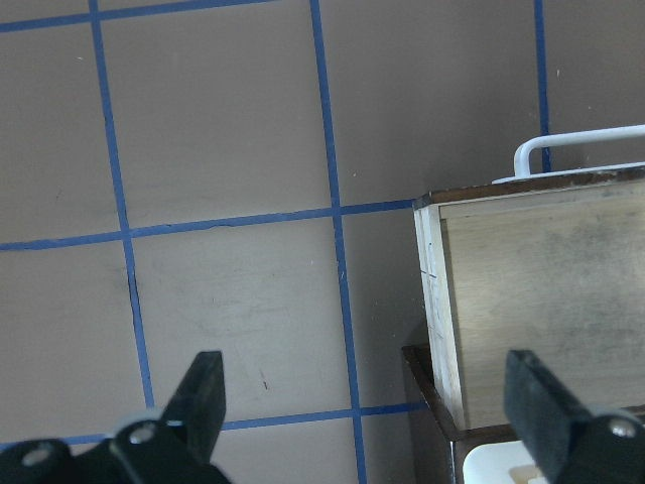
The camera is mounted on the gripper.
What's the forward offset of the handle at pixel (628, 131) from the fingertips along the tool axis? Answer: around 242 millimeters
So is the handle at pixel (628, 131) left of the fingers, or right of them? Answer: right
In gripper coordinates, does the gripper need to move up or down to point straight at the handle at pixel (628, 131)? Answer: up
